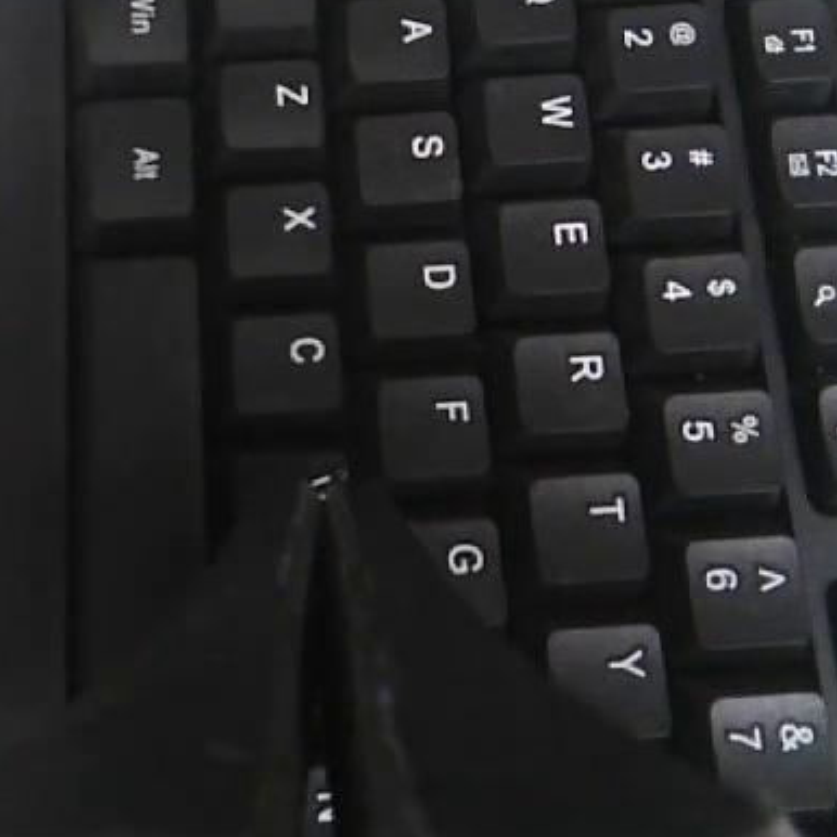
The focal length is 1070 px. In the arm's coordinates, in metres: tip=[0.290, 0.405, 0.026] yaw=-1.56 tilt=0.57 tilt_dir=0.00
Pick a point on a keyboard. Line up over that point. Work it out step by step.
Keyboard: at (478, 172)
Where the gripper would land: (314, 605)
Gap right in the picture ≈ 0.023 m
Gap up in the picture ≈ 0.060 m
Picture right, in the arm's axes = (cos(yaw), sin(yaw)) = (cos(-1.56), sin(-1.56)) = (0.011, -1.000)
Picture up, in the arm's axes = (-sin(yaw), cos(yaw)) = (1.000, 0.011)
Move = gap right × picture right + gap up × picture up = 0.023 × (0.011, -1.000) + 0.060 × (1.000, 0.011) = (0.060, -0.022) m
New position = tip + move = (0.290, 0.405) + (0.060, -0.022) = (0.350, 0.383) m
Distance to move = √(0.060² + (-0.022)²) = 0.064 m
Lined up to begin with (within 0.02 m)? 0.064 ≥ 0.02, so no
